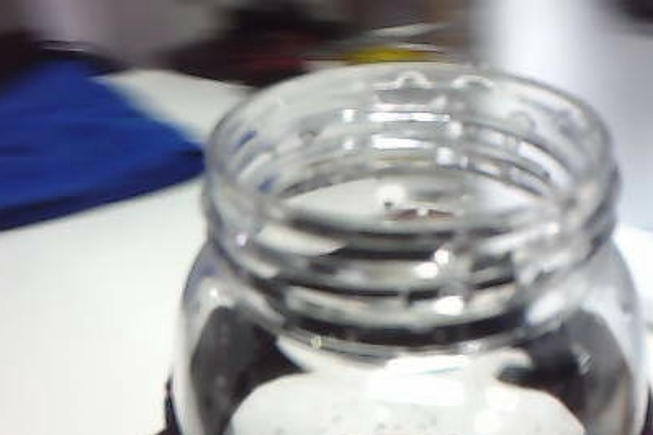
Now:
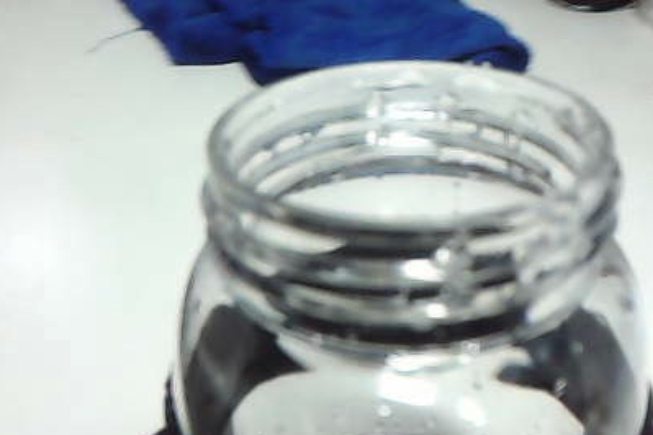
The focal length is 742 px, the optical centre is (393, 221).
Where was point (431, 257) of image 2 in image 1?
moved
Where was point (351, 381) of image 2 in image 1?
moved
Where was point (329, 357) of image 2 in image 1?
moved
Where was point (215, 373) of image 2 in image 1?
moved
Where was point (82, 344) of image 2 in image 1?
out of view
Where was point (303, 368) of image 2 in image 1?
moved
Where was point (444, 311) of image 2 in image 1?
moved
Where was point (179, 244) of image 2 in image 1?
out of view
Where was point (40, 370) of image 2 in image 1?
out of view
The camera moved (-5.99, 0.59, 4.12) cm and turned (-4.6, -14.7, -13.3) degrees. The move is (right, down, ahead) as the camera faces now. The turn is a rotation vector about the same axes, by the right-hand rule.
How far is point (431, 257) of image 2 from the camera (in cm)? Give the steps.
Same point in image 1: it moved, so can't triangulate
Depth by eye ≈ 7.3 cm
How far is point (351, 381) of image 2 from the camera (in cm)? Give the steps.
Same point in image 1: it moved, so can't triangulate
Depth by eye ≈ 7.4 cm
